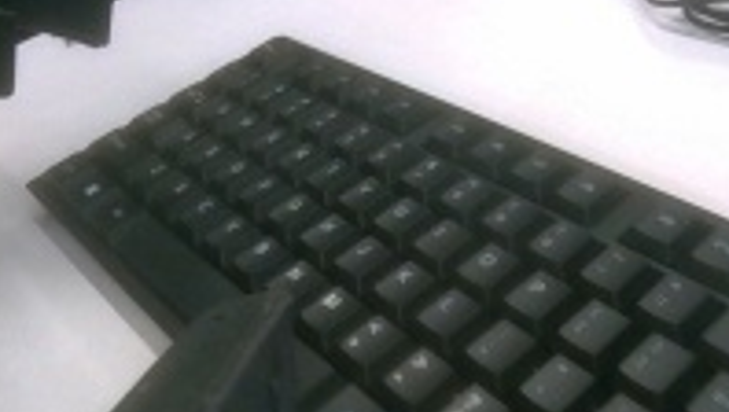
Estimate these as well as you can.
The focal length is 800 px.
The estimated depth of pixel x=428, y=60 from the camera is 36.7 centimeters.
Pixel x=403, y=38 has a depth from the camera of 39.1 centimeters.
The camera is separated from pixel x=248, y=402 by 8.2 centimeters.
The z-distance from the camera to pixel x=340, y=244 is 24.3 centimeters.
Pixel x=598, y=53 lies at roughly 33.6 centimeters from the camera.
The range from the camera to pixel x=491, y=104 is 32.5 centimeters.
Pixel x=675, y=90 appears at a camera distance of 30.1 centimeters.
